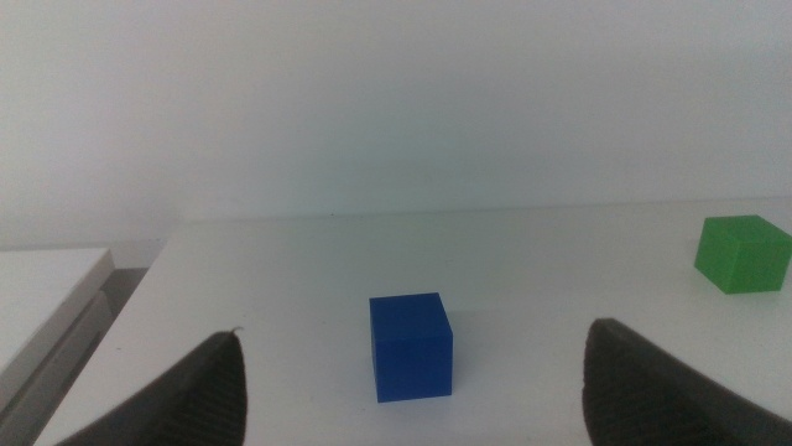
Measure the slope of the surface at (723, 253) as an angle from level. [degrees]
88
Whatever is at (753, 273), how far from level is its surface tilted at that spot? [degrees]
87
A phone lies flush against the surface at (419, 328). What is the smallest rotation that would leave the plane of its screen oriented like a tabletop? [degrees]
1
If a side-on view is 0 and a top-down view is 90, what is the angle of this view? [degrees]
26
